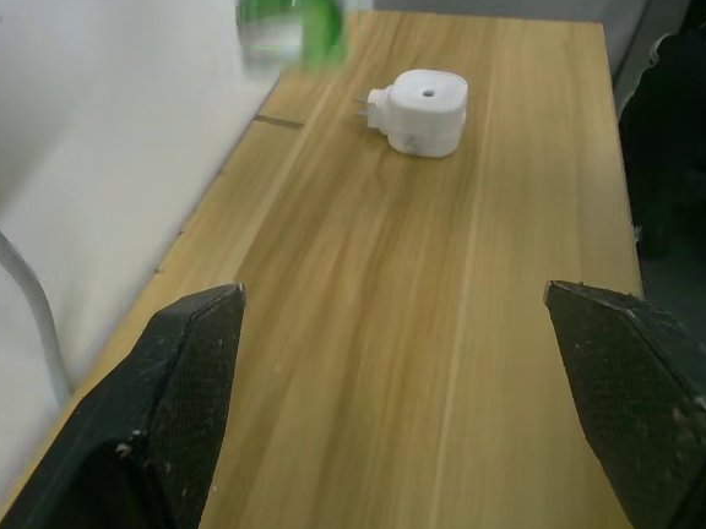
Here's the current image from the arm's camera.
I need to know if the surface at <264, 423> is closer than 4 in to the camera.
no

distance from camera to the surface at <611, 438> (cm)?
7.7 cm

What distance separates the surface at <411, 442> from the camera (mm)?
231 mm

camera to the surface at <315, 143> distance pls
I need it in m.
0.384 m

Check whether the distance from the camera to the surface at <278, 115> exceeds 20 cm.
yes

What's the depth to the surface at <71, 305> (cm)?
25.5 cm

